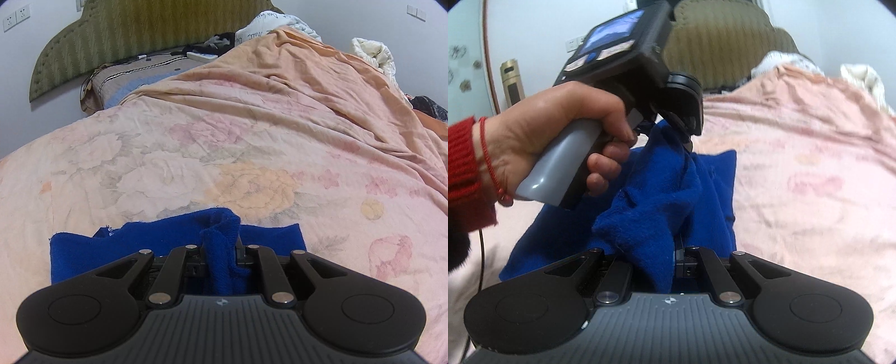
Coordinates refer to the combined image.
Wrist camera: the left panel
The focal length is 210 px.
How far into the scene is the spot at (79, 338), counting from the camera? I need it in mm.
Around 35 millimeters
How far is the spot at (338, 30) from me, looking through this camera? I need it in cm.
Around 122 centimeters
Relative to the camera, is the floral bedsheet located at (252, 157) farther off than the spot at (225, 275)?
Yes
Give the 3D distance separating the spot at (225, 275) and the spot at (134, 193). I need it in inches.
Around 7 inches
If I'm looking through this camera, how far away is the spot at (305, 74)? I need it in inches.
Around 16 inches
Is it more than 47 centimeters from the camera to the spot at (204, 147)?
No
